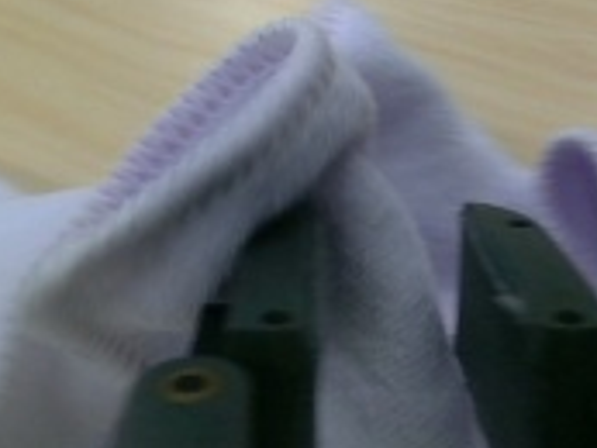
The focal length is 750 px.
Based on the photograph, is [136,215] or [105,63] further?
[105,63]

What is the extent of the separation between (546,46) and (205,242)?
0.20 metres

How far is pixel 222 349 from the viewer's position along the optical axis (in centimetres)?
7.6

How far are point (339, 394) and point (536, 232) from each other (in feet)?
0.11

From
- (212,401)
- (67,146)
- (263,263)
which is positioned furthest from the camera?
(67,146)

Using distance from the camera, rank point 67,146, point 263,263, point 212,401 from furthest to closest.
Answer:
point 67,146 > point 263,263 > point 212,401

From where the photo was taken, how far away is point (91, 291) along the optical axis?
0.300 feet

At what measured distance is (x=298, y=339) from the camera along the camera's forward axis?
0.238ft

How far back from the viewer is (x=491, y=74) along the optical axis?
249mm

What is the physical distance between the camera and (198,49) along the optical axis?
0.896 feet

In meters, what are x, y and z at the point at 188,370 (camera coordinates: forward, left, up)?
(0.070, 0.010, -0.014)

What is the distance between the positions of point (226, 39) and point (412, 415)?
0.666ft

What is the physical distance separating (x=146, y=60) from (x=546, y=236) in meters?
0.21

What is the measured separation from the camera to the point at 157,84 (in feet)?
0.87

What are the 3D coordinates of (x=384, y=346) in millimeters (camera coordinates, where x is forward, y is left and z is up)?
(101, -12, -17)

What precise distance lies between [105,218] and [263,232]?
1.9cm

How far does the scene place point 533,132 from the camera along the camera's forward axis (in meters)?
0.23

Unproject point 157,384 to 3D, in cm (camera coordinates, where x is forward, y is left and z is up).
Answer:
(6.9, 1.3, -1.5)

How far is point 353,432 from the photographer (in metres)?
0.10

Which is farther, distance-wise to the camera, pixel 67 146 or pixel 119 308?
pixel 67 146

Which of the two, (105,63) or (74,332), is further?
(105,63)

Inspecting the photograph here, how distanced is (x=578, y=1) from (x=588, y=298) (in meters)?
0.22

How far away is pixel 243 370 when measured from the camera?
0.234ft
